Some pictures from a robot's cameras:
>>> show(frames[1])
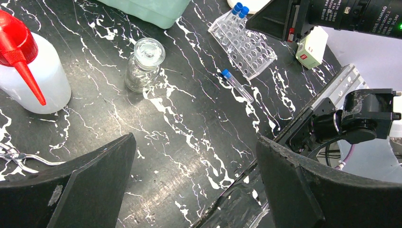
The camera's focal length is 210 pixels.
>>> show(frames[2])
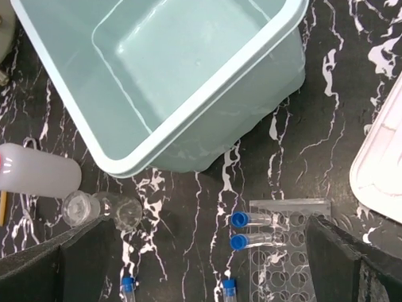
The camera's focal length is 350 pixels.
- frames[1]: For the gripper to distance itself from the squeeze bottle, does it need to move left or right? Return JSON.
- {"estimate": "right"}
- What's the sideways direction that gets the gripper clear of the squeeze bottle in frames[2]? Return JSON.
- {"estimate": "right"}
